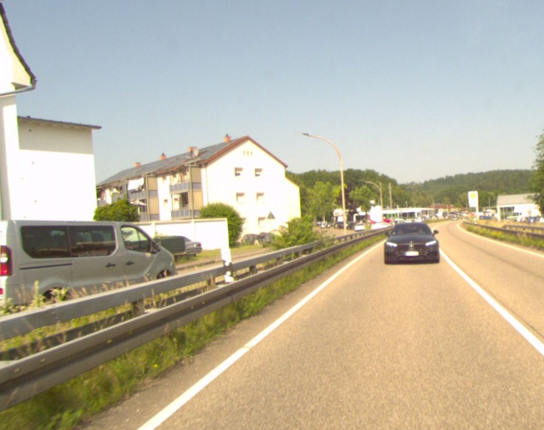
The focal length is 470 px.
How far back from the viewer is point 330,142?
26.2m

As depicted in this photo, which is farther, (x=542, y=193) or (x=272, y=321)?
(x=542, y=193)

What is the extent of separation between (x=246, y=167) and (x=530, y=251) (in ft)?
120

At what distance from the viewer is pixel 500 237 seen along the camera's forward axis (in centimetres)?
2733

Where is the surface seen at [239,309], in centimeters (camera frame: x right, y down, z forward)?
(-44, 161, 832)

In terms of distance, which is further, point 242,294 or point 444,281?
point 444,281

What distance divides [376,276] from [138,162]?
6542cm

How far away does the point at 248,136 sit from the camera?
51552mm

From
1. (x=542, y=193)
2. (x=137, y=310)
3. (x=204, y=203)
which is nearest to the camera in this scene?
(x=137, y=310)

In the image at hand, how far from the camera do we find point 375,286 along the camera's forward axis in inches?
445

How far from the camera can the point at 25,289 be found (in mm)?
8908

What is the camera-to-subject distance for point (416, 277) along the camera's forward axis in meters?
12.3

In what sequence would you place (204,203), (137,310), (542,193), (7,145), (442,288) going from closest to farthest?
(137,310) < (442,288) < (7,145) < (204,203) < (542,193)

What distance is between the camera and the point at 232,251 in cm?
3491

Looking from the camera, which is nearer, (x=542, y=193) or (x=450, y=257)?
(x=450, y=257)

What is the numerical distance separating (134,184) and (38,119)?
19.7 m

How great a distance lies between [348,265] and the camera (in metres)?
17.1

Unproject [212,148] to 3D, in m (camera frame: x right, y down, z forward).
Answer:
(-5.63, -7.32, 55.03)

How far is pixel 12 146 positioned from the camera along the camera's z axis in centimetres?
2046

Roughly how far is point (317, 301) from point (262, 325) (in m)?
2.25

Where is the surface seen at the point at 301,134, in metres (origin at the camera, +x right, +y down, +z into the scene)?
(1.92, -4.47, 26.49)

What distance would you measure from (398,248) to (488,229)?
78.0ft

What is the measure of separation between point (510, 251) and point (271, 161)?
36988 mm
